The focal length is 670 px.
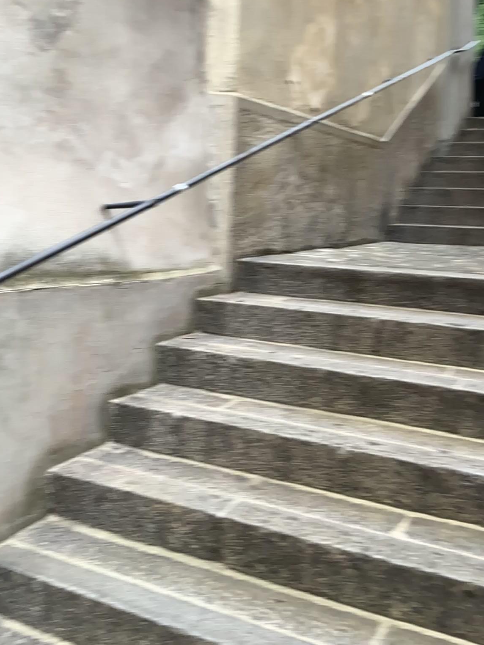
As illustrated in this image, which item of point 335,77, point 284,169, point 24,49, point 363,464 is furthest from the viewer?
point 335,77

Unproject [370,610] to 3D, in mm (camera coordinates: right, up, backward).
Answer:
(331, -744, -1781)

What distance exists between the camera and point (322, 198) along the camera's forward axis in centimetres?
431

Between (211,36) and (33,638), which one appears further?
(211,36)

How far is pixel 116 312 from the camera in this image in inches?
102

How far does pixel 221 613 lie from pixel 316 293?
153 centimetres

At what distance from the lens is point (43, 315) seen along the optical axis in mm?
2252

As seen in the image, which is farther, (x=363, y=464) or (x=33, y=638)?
(x=363, y=464)

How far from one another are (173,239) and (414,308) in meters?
1.08

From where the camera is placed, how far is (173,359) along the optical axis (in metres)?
2.70

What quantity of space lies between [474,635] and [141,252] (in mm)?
1795

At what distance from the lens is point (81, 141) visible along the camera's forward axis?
8.13 ft

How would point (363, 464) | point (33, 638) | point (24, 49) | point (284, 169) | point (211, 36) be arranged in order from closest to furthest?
point (33, 638), point (363, 464), point (24, 49), point (211, 36), point (284, 169)

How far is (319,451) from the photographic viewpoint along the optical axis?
214cm

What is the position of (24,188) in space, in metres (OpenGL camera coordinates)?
(-0.73, 0.45, -2.23)

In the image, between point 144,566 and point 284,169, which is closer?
point 144,566

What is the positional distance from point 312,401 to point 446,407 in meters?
0.46

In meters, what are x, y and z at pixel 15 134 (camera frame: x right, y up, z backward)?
(-0.75, 0.62, -2.20)

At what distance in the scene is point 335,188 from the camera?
4.49m

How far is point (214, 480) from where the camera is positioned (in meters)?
2.21

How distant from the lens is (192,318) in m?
2.96

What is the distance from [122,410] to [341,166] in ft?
9.00

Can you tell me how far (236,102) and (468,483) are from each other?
83.0 inches
